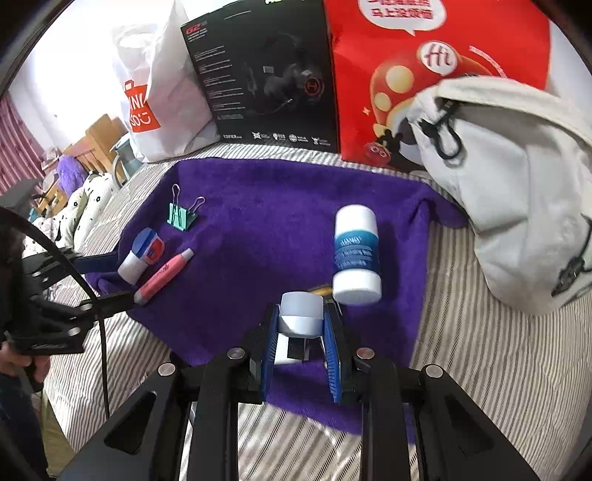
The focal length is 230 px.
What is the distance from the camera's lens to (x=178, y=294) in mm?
205

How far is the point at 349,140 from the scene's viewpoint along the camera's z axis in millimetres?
246

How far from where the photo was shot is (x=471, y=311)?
0.15 meters

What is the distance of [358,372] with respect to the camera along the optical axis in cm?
7.2

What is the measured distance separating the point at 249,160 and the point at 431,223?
0.21 metres

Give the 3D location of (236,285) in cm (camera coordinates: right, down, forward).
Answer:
(-5.9, 3.1, 20.1)

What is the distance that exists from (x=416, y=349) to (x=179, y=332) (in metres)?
0.21

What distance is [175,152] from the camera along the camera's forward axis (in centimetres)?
33.9

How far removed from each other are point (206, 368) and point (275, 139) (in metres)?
0.32

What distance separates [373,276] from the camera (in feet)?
0.49

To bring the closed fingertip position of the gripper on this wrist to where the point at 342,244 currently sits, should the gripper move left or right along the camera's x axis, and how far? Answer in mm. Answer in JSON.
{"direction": "right", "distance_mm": 30}

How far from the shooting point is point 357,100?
0.644 feet

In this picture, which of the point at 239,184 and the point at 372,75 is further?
the point at 239,184

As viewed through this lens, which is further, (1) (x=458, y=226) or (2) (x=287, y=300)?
(1) (x=458, y=226)

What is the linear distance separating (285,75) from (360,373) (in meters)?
0.29

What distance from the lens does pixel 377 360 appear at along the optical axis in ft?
0.24

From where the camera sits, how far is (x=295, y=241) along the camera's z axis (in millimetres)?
216

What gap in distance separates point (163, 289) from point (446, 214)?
11.82 inches

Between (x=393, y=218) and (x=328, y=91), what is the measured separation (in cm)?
16.4

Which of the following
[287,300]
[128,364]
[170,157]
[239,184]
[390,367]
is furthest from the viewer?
[170,157]

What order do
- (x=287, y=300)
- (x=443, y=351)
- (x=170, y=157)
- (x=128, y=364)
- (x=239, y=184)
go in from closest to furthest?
(x=287, y=300)
(x=443, y=351)
(x=128, y=364)
(x=239, y=184)
(x=170, y=157)

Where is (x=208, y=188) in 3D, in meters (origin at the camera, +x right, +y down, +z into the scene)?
(-0.122, -0.083, 0.277)

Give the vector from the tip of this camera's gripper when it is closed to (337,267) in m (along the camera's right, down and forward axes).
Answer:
(0.026, -0.025, 0.035)

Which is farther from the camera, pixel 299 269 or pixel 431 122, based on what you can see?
pixel 299 269

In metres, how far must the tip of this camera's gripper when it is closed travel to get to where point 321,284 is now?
0.06

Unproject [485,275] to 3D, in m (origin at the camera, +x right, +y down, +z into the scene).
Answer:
(0.173, 0.023, 0.160)

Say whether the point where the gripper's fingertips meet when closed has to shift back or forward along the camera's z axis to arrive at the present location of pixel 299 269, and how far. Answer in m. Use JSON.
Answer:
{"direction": "forward", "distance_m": 0.070}
